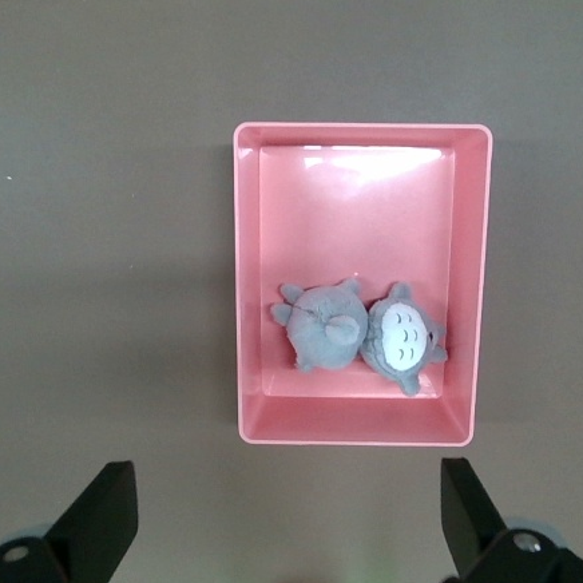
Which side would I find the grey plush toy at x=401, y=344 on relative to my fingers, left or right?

Looks like right.

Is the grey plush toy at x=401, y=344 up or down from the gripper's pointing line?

It's down in the gripper's frame.

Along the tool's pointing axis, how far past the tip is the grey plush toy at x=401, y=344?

That'd be 37.0 cm.

